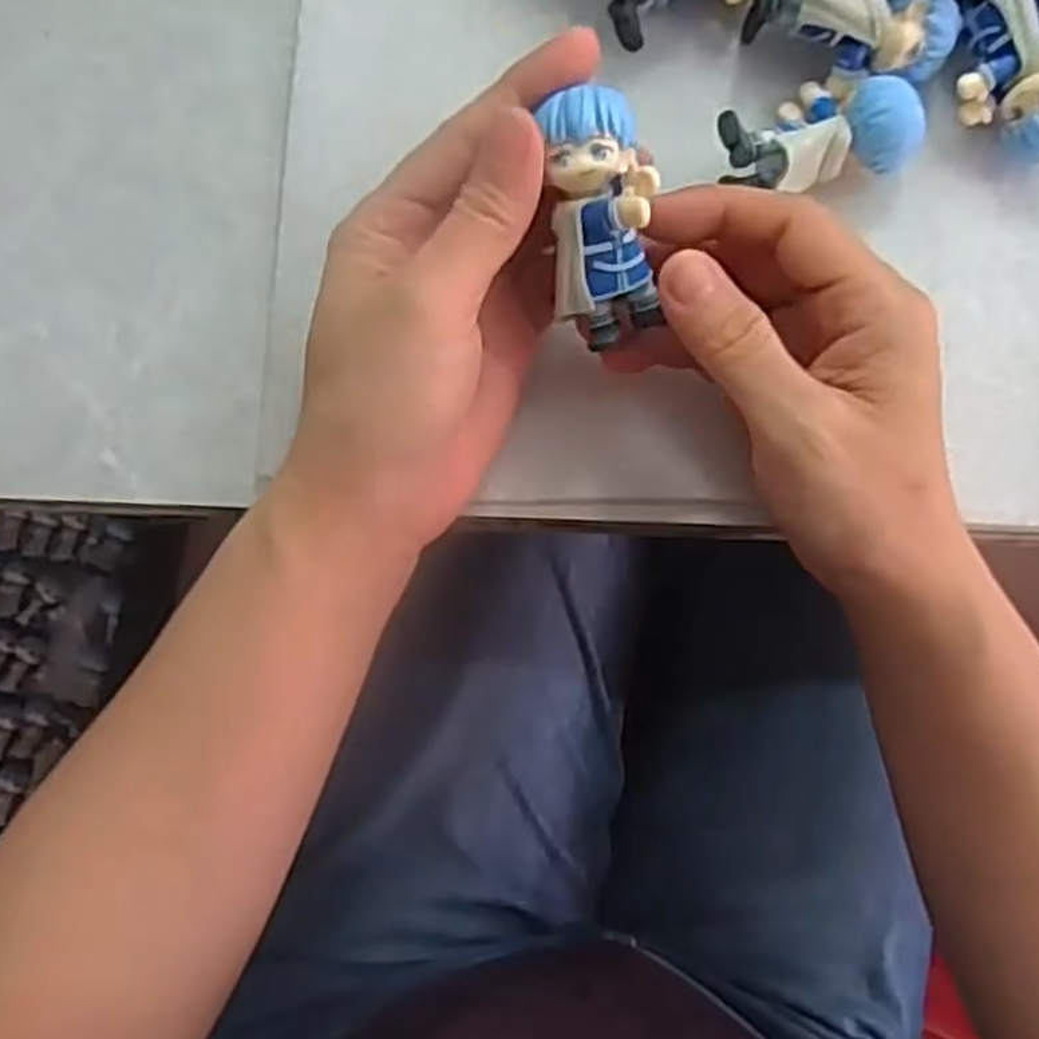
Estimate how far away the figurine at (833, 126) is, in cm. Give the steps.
Edge pixels: (727, 156), (926, 113)
True span ~ 6.3 cm
Apparent span = sqrt((926 - 727)**2 + (156 - 113)**2) = 204 px
Focal length ~ 1010 px
Distance = focal length * true span / apparent span = 1010 * 6.3 / 204 = 31.2 cm
